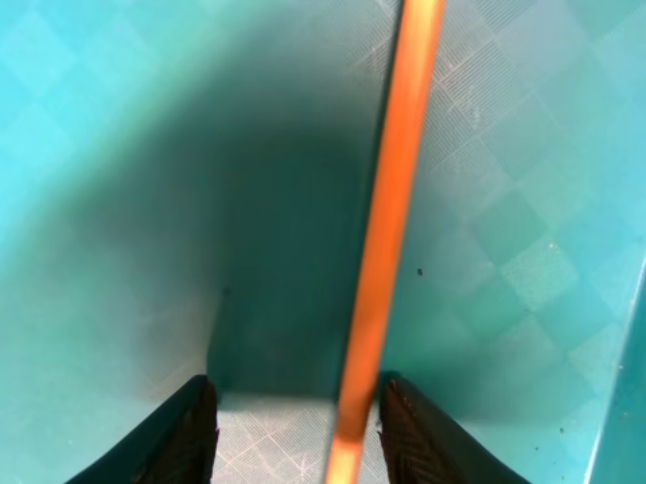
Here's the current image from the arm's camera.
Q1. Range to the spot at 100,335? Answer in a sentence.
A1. The camera is 9.6 cm from the spot at 100,335.

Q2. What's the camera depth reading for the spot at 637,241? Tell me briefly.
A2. Looks like 9.1 cm.

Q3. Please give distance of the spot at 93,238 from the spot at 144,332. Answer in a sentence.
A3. They're about 2.4 cm apart.

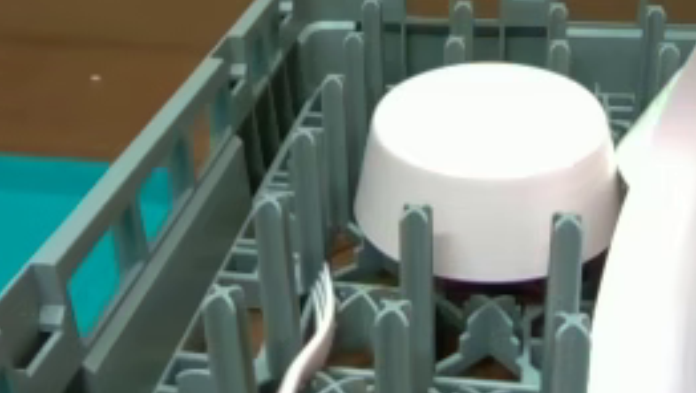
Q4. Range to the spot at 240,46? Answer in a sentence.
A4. The camera is 42.5 cm from the spot at 240,46.

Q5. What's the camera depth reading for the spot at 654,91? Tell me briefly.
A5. Looks like 49.6 cm.

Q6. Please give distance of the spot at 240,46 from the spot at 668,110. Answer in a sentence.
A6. They're about 21.2 cm apart.

